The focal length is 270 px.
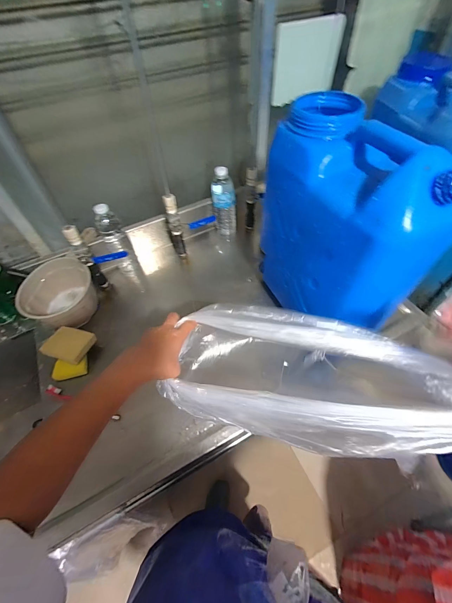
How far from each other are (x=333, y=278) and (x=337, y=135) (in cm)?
22.1

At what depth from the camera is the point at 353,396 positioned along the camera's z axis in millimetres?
465

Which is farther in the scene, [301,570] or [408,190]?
[408,190]

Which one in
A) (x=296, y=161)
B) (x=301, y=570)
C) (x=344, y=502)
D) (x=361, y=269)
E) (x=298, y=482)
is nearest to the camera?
(x=301, y=570)

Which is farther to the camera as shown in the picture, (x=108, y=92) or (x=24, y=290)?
(x=108, y=92)

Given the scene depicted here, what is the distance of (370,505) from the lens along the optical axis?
3.847ft

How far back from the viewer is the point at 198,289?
3.098ft

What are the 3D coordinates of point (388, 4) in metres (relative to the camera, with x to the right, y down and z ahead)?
(0.437, -0.797, 0.713)

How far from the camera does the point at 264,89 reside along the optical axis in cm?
71.0

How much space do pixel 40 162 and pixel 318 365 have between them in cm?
83.6

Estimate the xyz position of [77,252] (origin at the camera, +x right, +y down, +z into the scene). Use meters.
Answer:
(-0.368, -0.123, 0.658)

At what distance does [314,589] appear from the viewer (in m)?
0.325

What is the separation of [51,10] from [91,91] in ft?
0.500

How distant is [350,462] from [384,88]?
1.435 m

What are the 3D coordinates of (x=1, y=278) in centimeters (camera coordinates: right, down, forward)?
(-54.0, -5.5, 63.8)

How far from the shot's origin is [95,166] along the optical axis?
79.7cm

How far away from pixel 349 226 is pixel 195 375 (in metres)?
0.365

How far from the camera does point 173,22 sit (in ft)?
2.306

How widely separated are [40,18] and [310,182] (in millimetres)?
728

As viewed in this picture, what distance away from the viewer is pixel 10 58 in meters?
0.582

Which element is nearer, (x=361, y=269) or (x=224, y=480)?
(x=361, y=269)

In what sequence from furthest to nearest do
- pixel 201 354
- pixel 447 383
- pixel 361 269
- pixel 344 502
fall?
pixel 344 502
pixel 201 354
pixel 361 269
pixel 447 383

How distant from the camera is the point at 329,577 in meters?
1.017
